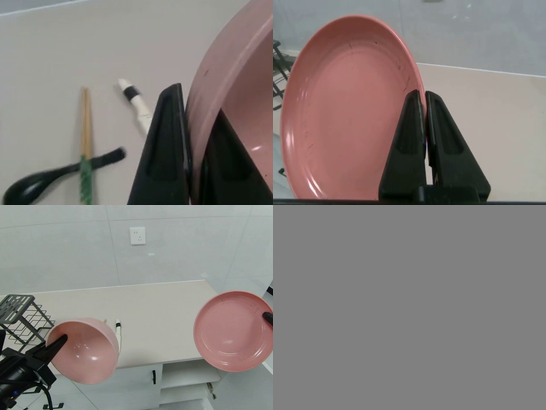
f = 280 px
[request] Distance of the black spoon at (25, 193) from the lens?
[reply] 34.6 centimeters
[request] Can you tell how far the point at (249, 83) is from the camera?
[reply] 12.9 centimeters
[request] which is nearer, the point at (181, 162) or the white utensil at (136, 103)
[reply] The point at (181, 162)
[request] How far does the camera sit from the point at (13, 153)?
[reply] 40.9 centimeters
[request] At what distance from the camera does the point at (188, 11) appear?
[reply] 69.7 centimeters
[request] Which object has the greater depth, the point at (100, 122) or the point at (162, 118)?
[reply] The point at (100, 122)
